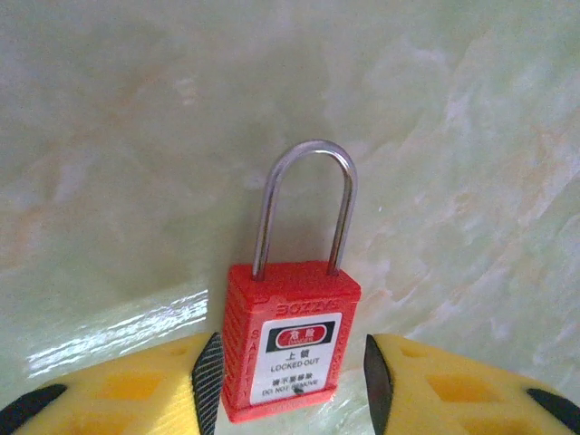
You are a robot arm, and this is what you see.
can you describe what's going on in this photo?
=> a red padlock with a tall silver shackle and a white danger label is lying on a pale green, marble-patterned surface. two yellow and black gripper fingers come in from the bottom, on either side of it. light is glinting off the surface on the left.
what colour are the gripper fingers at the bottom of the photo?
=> they're mostly yellow with some black parts.
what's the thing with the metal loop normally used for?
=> it's a safety padlock used to lock out equipment so nobody turns it on by accident.
Looking at this photo, what's the depth of point (x=277, y=100)? In cm, please.
=> 10.1
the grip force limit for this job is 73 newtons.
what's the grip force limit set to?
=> 73 newtons
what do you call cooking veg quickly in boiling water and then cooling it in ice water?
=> blanching
